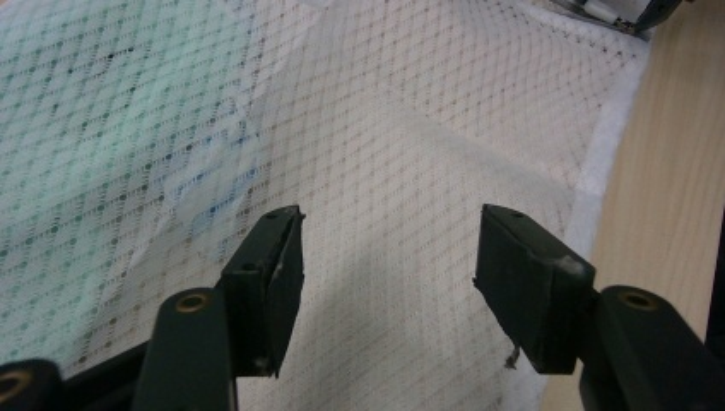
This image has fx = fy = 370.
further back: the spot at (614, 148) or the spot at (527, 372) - the spot at (614, 148)
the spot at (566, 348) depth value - 0.072 metres
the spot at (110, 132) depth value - 0.150 metres
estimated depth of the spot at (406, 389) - 0.126 metres
